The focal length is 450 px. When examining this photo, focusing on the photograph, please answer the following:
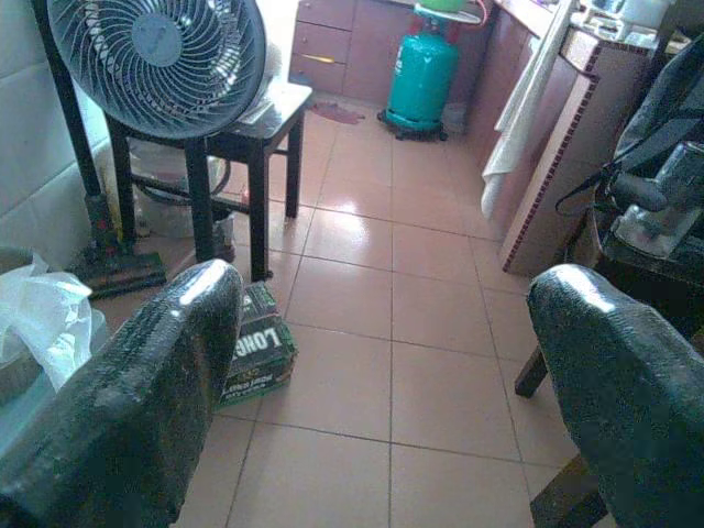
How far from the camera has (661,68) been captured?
96.1 centimetres

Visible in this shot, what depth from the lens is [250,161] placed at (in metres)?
0.915

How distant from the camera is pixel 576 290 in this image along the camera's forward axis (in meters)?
0.084

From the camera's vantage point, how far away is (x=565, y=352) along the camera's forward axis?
85 millimetres

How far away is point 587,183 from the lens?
922 mm

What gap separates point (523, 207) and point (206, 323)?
1.283 meters

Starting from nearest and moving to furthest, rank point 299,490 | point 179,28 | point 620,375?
point 620,375 < point 179,28 < point 299,490

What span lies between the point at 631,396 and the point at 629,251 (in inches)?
33.68

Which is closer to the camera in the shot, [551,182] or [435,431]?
[435,431]

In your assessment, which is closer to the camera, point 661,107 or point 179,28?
point 179,28

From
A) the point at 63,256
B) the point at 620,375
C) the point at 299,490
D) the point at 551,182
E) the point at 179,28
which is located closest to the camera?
the point at 620,375

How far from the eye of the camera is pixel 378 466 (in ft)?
2.676

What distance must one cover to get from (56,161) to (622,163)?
1.149m

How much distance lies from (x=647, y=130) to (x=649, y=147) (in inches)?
2.01

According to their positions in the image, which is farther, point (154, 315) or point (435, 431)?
point (435, 431)

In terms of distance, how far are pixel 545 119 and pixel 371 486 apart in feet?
3.346

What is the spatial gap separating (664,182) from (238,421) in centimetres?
87.9

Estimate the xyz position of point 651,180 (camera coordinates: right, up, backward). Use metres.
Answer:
(0.519, 0.135, -0.775)

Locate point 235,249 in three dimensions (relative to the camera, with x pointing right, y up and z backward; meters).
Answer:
(-0.322, 0.023, -1.190)

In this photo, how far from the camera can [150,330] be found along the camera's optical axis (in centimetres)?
6.8

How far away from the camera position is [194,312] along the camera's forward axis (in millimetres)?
76

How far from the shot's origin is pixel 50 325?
52.3 centimetres

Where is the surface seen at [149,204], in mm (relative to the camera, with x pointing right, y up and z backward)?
(-504, 131, -1073)
